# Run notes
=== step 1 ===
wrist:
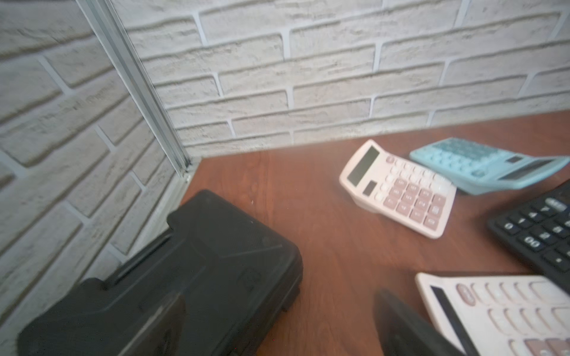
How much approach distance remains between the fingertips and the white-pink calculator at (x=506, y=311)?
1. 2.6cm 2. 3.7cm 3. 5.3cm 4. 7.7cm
3. 5.3cm
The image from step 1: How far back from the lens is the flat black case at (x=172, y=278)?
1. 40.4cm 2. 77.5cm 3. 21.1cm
3. 21.1cm
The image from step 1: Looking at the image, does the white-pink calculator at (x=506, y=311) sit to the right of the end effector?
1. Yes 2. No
1. Yes
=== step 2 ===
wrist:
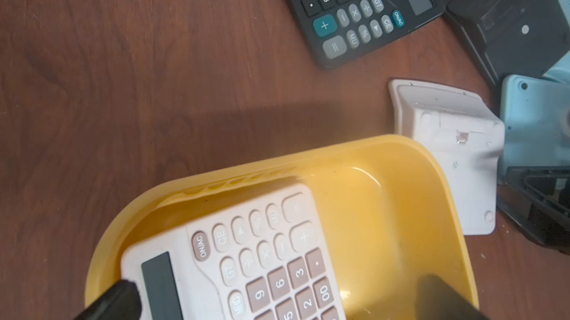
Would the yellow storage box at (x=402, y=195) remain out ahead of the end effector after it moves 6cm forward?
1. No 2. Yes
2. Yes
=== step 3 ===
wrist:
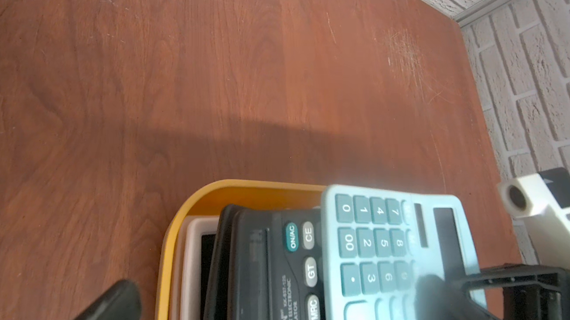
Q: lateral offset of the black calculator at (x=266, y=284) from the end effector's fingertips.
Left by 0.8cm.
